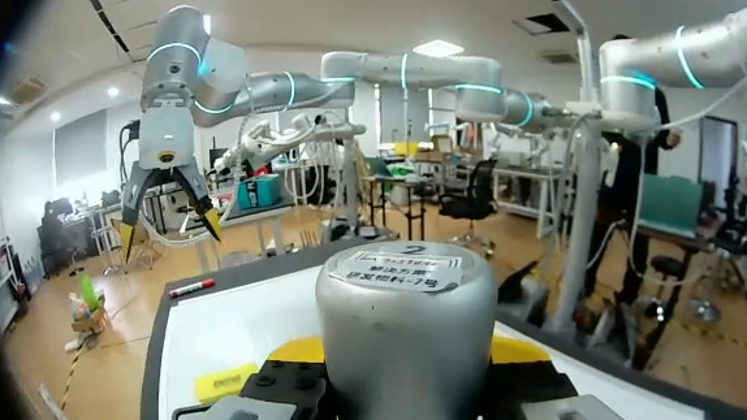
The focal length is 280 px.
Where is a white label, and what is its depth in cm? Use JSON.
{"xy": [409, 271], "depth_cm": 7.3}
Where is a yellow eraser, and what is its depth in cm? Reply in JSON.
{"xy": [215, 385], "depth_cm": 25.3}
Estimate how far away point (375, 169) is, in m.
2.732
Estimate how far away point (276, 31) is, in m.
2.553
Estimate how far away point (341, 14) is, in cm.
246.3
